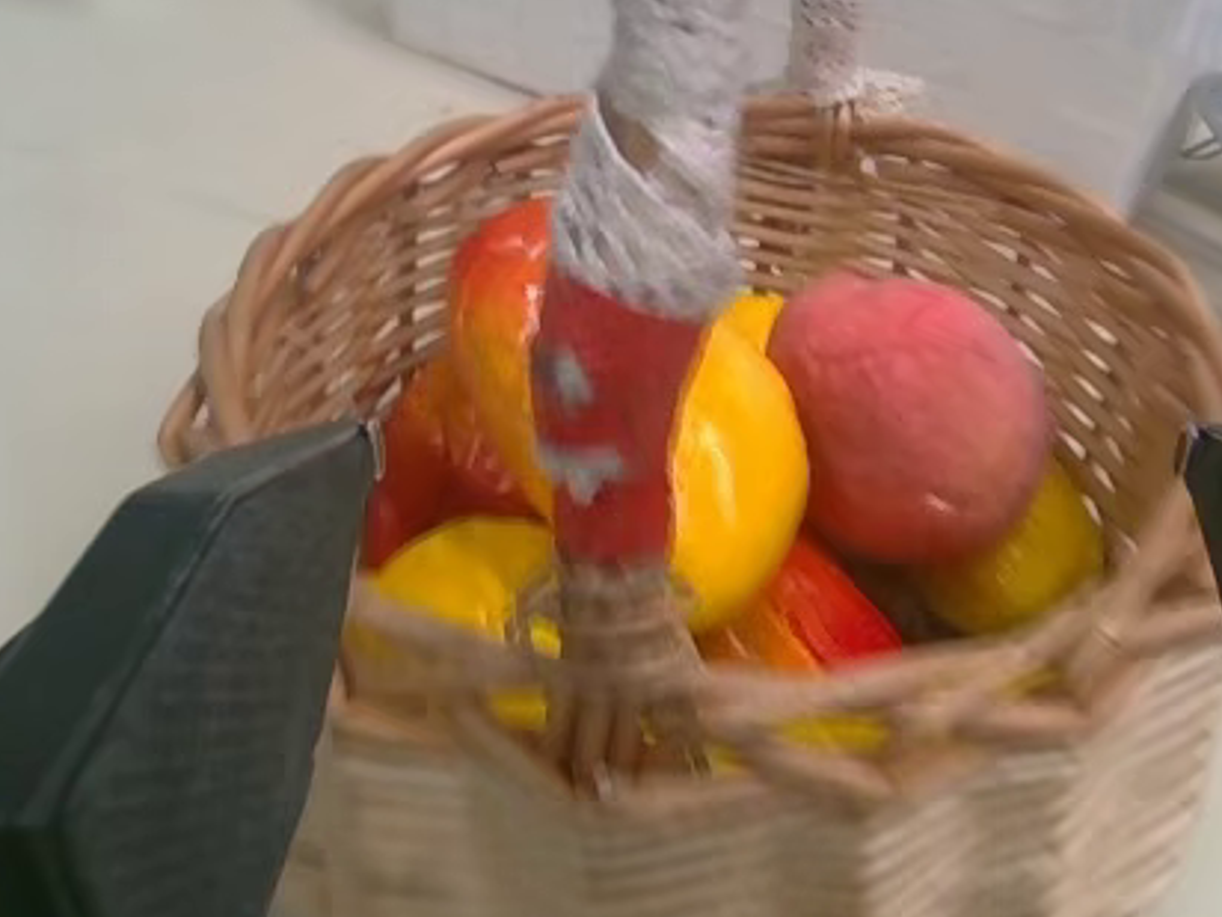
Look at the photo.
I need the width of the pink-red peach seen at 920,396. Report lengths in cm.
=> Around 4.8 cm.
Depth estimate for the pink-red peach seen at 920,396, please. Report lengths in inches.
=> Around 8.9 in.
